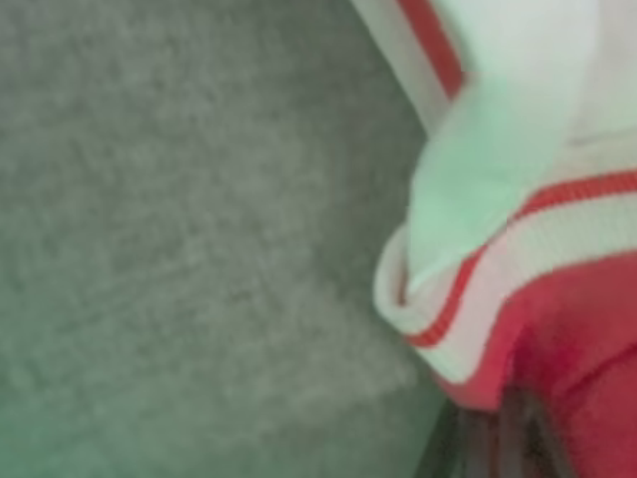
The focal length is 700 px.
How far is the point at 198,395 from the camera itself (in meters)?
0.090

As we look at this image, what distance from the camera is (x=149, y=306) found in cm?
8.8

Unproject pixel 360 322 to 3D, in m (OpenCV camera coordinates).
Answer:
(0.005, 0.011, 0.095)

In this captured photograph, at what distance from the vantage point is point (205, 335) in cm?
9.0

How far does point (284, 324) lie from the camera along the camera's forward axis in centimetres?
9.3

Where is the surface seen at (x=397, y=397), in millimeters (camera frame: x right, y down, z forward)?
(11, 22, 97)

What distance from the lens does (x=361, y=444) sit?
9.7 cm

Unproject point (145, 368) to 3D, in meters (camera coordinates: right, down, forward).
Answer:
(-0.020, 0.015, 0.087)

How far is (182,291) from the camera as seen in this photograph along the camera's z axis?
8.9cm

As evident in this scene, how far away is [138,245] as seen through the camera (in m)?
0.086

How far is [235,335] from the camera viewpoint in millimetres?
91

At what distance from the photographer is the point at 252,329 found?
0.301 ft
